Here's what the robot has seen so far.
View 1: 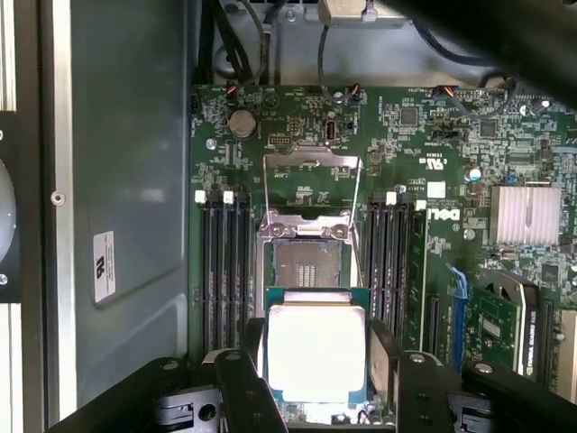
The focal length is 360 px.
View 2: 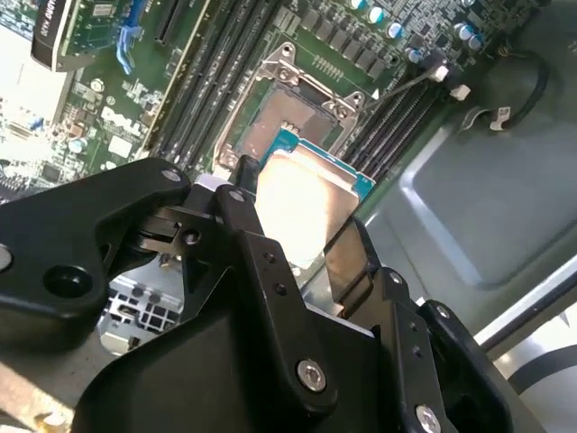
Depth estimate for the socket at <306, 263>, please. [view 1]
0.268 m
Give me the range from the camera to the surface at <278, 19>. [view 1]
0.275 m
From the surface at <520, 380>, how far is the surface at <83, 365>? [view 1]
0.156 m
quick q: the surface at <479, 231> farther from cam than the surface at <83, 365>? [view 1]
yes
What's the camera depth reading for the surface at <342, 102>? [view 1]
0.264 m
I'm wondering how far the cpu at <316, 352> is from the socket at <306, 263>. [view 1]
0.119 m
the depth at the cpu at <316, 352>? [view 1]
0.151 m
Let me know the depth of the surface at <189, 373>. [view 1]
0.105 m
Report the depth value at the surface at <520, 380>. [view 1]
0.097 m
